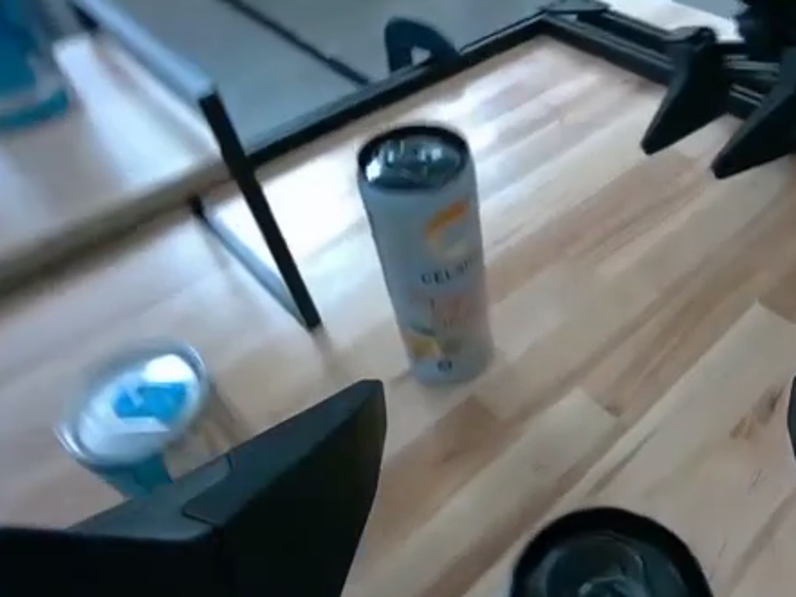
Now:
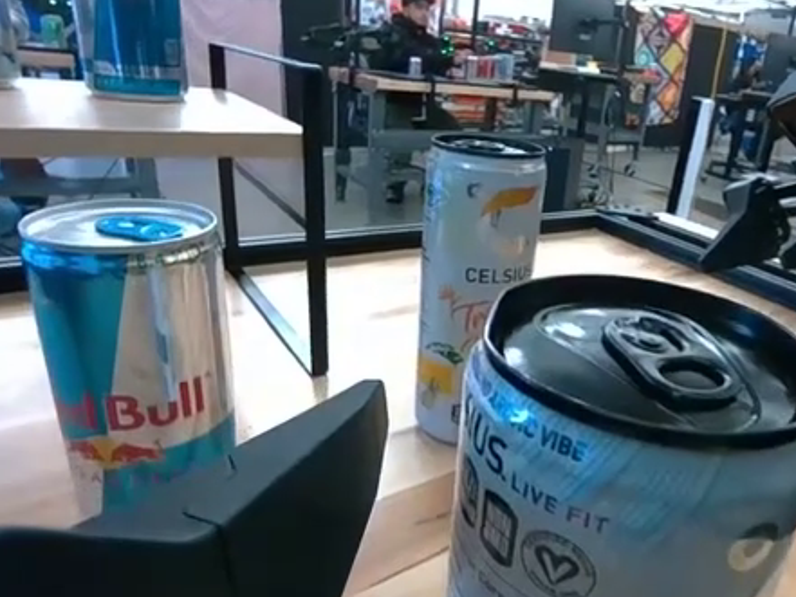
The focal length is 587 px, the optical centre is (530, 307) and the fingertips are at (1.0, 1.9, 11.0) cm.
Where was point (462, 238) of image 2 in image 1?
[409, 252]
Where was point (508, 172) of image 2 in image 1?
[435, 198]
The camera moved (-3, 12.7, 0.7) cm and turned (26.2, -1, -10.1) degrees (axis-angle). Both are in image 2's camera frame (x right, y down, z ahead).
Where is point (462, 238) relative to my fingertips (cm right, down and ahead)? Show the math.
In image 1: (409, 252)
Lens distortion: small
With the camera's turn undone = (409, 252) rotated by (-26.2, 1, 10.1) degrees = (401, 507)
Disparity in y = 507 - 238 = 269 px
Pixels from centre = 507 - 307 = 200 px
Depth = (focal length · move down - pixels from centre · move ahead) / disparity = (587 · 12.7 - 200 · 0.7) / 269 = (7454.9 - 140) / 269 = 7314.9 / 269 = 27.2 cm
Right of the camera = (x - centre x) · depth / focal length = (462 - 530) · 27.2 / 587 = -3.2 cm
Down from the camera = (y - centre y) · depth / focal length = (238 - 307) · 27.2 / 587 = -3.2 cm
Offset = (right, down, depth) - fingertips = (-3.2, -3.2, 27.2) - (1.0, 1.9, 11.0) = (-4.2, -5.1, 16.2) cm
If I closed now, would that point be between the fingertips? no
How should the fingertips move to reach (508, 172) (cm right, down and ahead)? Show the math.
In image 1: (435, 198)
Lens distortion: small
With the camera's turn undone = (435, 198) rotated by (-26.2, 1, 10.1) degrees = (441, 456)
Disparity in y = 456 - 172 = 284 px
Pixels from centre = 456 - 307 = 149 px
Depth = (focal length · move down - pixels from centre · move ahead) / disparity = (587 · 12.7 - 149 · 0.7) / 284 = (7454.9 - 104.3) / 284 = 7350.6 / 284 = 25.9 cm
Right of the camera = (x - centre x) · depth / focal length = (508 - 530) · 25.9 / 587 = -1.0 cm
Down from the camera = (y - centre y) · depth / focal length = (172 - 307) · 25.9 / 587 = -6.0 cm
Offset = (right, down, depth) - fingertips = (-1.0, -6.0, 25.9) - (1.0, 1.9, 11.0) = (-2.0, -7.9, 14.9) cm
If I closed now, would that point be between the fingertips? no
